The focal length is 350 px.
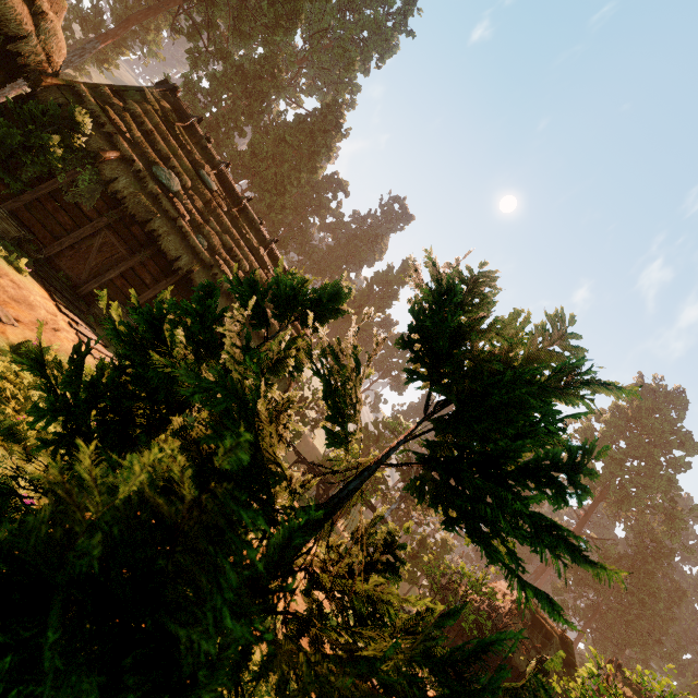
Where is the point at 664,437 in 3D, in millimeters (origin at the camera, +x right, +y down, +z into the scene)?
(46591, 13116, 51500)

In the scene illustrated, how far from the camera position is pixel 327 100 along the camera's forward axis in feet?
171

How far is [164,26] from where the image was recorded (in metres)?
45.0

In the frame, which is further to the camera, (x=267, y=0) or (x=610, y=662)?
(x=267, y=0)

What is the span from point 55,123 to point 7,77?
1.67m

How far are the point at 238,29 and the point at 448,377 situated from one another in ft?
154

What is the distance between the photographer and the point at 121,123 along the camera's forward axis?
11.5m

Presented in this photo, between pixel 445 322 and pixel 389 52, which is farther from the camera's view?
pixel 389 52

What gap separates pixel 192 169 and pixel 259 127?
100 feet

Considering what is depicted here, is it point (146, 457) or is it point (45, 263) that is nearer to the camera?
point (146, 457)

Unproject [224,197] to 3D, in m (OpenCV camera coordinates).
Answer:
(-5.53, -6.69, 15.46)

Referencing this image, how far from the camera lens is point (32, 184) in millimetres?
10367

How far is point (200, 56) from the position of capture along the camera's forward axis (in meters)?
33.1

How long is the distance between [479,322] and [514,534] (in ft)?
1.87

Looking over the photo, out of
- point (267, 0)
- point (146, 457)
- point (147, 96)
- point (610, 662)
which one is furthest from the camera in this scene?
point (267, 0)

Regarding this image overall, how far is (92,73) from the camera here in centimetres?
7100

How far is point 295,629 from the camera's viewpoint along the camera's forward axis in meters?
0.88

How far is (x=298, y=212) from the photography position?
4675cm

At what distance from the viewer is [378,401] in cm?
6550

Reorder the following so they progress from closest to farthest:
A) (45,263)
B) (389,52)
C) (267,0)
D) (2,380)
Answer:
(2,380), (45,263), (267,0), (389,52)

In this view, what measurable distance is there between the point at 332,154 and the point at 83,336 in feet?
134

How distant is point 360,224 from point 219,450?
61.6m

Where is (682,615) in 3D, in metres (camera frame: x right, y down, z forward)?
(62.11, 49.71, 65.06)
